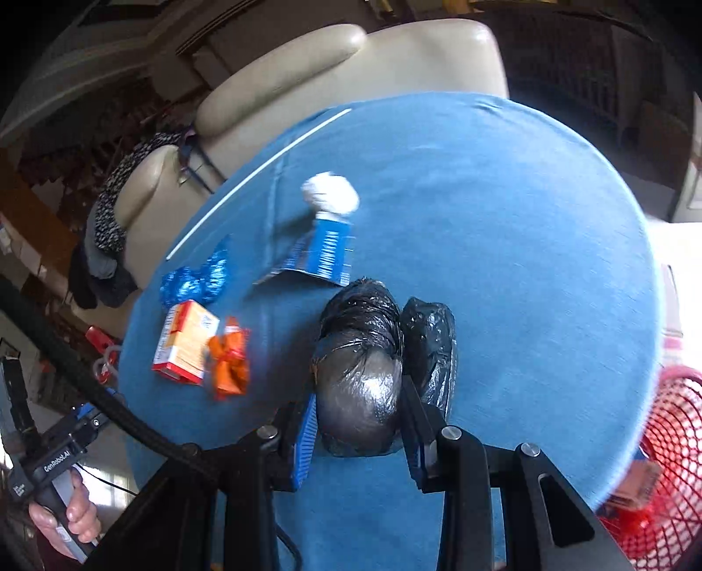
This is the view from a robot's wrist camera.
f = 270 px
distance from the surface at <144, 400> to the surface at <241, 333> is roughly 224 mm
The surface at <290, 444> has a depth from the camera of 72 mm.
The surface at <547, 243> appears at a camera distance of 166 mm.
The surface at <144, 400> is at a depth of 286 mm.
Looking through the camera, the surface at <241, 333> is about 253 mm away.
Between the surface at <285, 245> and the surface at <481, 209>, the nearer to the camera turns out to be the surface at <481, 209>.
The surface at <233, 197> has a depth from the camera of 501 mm.
